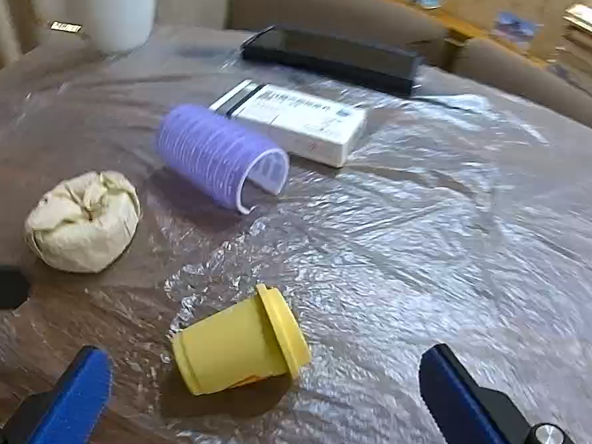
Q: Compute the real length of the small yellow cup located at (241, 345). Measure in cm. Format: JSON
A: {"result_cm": 4.7}
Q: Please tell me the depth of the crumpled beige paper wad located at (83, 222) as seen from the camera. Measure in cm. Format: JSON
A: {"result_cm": 18.8}
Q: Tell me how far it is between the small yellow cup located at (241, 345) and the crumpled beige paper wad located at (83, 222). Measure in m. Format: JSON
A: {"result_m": 0.105}
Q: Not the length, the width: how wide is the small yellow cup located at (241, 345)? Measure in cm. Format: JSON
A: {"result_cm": 3.0}
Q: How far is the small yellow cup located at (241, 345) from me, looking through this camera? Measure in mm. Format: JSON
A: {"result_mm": 141}
